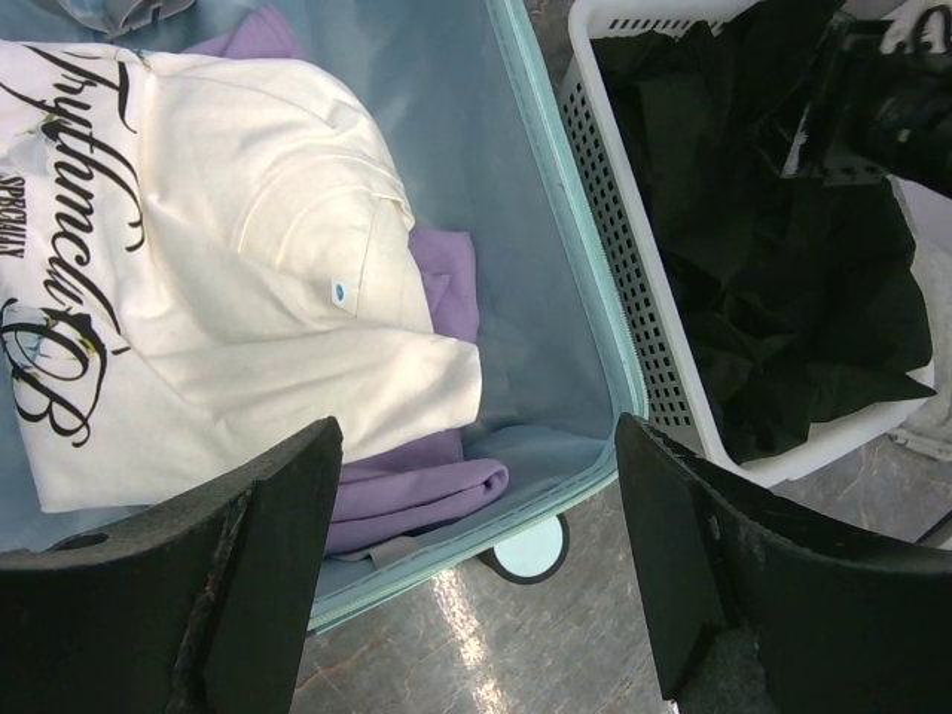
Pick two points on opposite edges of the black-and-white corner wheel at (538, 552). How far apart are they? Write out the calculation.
True span ≈ 4.9 cm
Opposite edges: (499, 574), (568, 536)
Span in the image = √((568 − 499)² + (574 − 536)²) = 79 px
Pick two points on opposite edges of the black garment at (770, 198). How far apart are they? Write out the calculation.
True span ≈ 29.8 cm
Opposite edges: (721, 35), (836, 417)
Span in the image = √((836 − 721)² + (417 − 35)²) = 399 px
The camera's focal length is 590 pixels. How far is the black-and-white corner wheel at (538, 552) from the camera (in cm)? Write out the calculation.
Depth = focal length × true span ÷ span in the image = 590 × 4.9 ÷ 79 = 36.6 cm
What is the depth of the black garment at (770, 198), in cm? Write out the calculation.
Depth = focal length × true span ÷ span in the image = 590 × 29.8 ÷ 399 = 44.1 cm
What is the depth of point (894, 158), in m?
0.348
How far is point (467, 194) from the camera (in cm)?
39.5
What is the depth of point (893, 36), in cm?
34.1
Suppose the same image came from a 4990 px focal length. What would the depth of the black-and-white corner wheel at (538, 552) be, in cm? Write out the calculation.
Depth = focal length × true span ÷ span in the image = 4990 × 4.9 ÷ 79 = 309.5 cm
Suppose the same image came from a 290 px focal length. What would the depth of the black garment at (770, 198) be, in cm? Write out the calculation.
Depth = focal length × true span ÷ span in the image = 290 × 29.8 ÷ 399 = 21.7 cm
